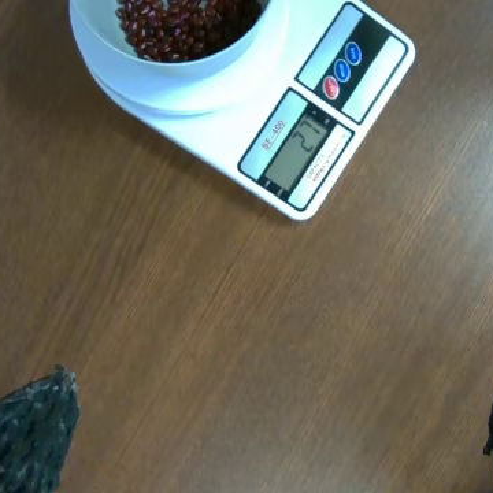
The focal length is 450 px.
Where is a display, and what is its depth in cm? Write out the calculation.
Pixel: (310, 132)
Endpoints: (276, 182), (317, 121)
Apparent size = sqrt((317 - 276)**2 + (182 - 121)**2) = 73 px
Physical size ~ 5.2 cm
Distance = focal length * physical size / apparent size = 450 * 5.2 / 73 = 32.1 cm
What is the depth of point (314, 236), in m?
0.323
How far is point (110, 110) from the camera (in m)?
0.324
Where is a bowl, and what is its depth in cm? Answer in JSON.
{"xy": [170, 70], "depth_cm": 25.5}
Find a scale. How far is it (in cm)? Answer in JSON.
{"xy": [273, 118], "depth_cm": 30.4}
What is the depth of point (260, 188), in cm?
30.4
